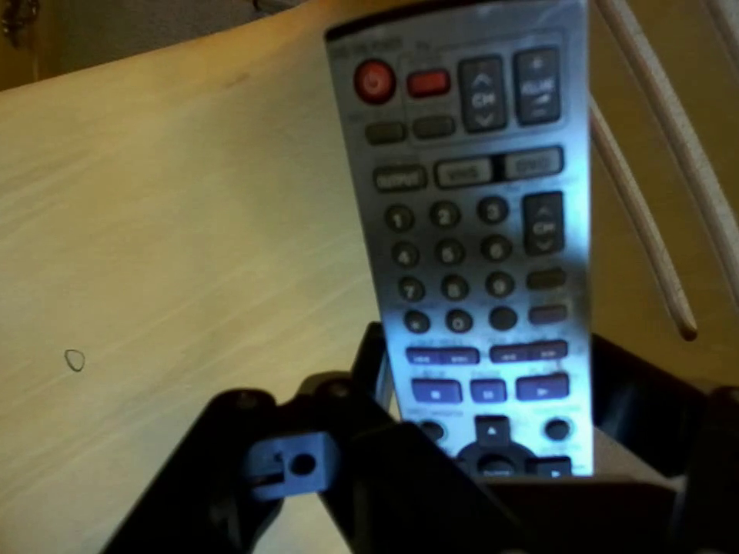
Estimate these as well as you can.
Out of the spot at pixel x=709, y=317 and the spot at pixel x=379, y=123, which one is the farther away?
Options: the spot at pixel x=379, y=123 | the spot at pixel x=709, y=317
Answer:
the spot at pixel x=709, y=317
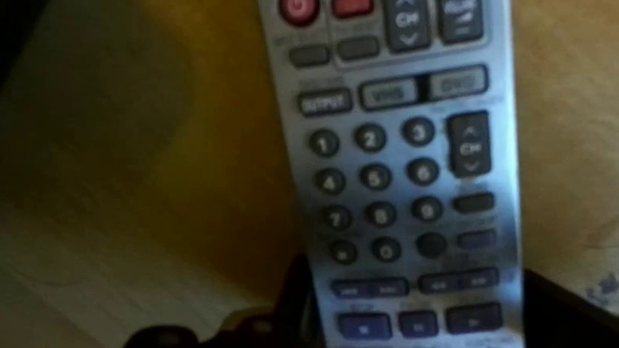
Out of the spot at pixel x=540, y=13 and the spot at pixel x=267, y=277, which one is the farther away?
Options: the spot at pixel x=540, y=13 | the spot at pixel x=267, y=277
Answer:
the spot at pixel x=267, y=277
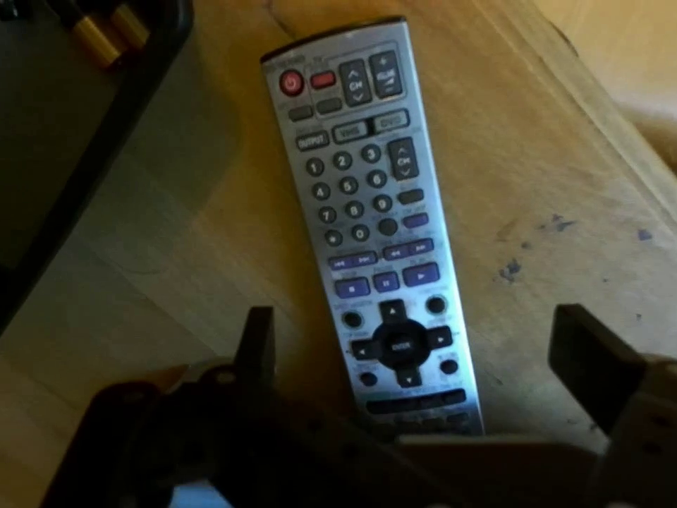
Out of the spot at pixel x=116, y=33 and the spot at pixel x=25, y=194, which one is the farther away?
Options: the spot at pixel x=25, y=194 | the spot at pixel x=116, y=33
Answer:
the spot at pixel x=25, y=194
